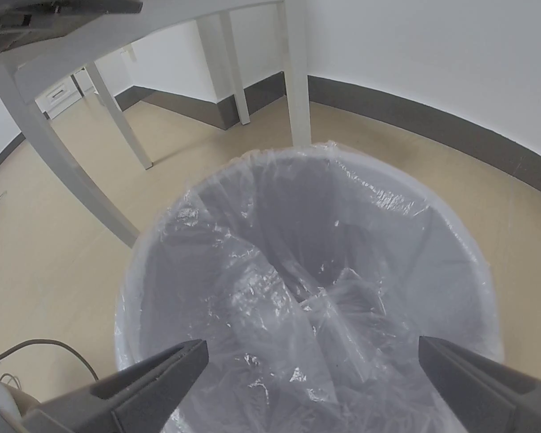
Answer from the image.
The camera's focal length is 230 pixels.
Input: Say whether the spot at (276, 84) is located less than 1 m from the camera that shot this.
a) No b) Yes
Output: b
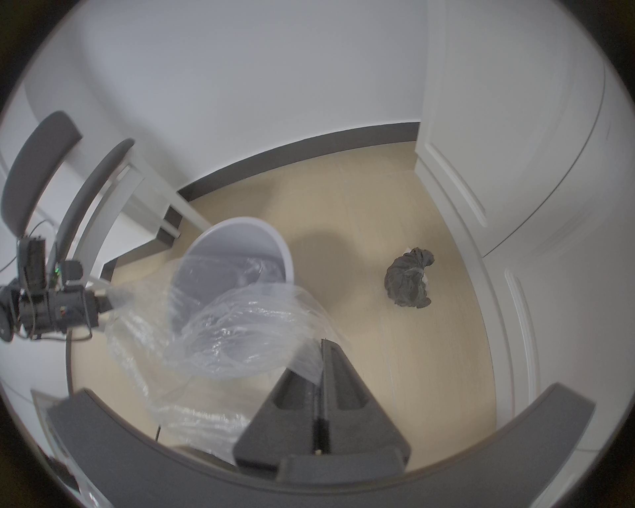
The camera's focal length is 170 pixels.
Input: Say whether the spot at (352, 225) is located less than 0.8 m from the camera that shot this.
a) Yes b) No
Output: a
